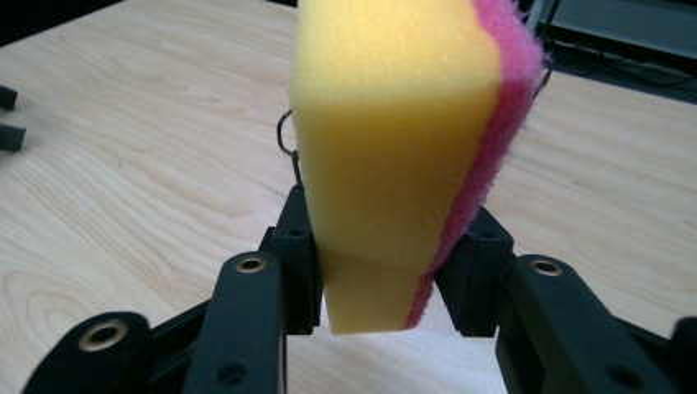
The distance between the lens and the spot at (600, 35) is 132.6 centimeters.
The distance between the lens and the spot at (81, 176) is 30.5 centimeters.
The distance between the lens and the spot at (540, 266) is 7.5 centimeters.
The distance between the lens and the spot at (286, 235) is 7.8 centimeters.
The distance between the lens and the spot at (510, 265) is 7.7 centimeters.
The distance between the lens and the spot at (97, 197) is 28.8 centimeters.
